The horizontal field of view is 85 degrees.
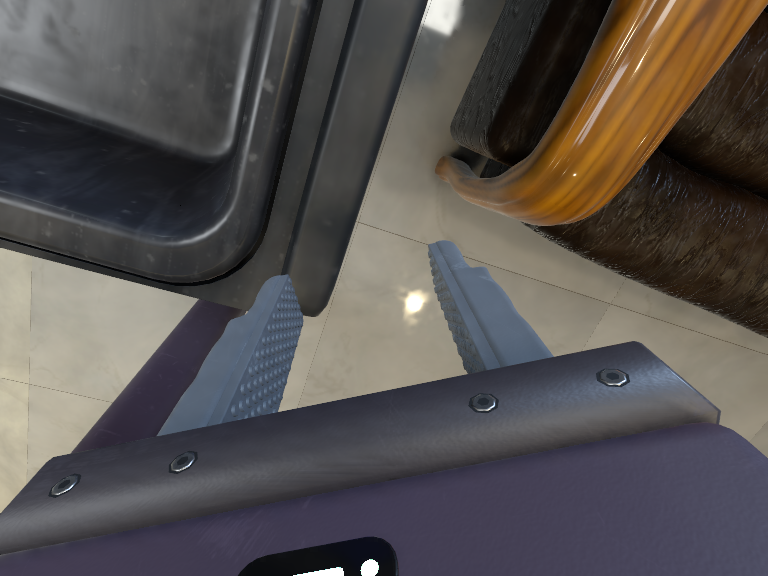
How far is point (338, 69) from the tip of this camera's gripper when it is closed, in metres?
0.116

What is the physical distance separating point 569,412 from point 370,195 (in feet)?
3.576

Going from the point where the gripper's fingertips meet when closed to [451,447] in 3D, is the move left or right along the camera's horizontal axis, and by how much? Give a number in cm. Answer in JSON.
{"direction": "right", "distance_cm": 1.9}

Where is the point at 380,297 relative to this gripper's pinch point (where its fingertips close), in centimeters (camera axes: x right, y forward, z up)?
(-0.1, 105.4, -3.0)

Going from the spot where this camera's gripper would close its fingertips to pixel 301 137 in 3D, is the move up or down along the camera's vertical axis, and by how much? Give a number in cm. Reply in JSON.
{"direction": "up", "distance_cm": 8.1}

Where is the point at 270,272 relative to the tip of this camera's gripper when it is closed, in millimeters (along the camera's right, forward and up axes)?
(-62, 76, 8)

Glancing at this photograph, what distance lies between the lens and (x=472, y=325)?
0.111 meters

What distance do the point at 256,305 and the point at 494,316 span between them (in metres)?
0.088

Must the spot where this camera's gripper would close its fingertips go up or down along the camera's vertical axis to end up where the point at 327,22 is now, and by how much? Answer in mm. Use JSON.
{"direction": "up", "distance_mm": 131}

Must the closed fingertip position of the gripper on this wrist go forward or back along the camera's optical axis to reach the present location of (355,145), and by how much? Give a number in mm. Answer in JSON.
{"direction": "forward", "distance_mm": 42}

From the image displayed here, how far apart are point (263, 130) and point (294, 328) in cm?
11.4

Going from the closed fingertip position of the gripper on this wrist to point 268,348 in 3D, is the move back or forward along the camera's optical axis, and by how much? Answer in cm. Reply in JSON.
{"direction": "back", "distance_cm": 5.0}

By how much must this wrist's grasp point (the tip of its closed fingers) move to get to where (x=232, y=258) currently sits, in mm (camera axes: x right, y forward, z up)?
(-81, 64, 16)

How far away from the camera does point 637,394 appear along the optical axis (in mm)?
62

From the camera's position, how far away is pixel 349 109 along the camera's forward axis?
0.220m

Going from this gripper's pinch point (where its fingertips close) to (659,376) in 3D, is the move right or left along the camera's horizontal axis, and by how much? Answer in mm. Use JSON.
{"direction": "right", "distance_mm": 51}

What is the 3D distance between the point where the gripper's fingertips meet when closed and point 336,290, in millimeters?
1046

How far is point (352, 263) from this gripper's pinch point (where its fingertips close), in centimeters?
101.2

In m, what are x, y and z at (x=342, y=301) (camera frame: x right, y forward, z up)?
(-0.123, 1.239, -0.040)

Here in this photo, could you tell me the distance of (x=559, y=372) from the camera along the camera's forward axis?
70 mm
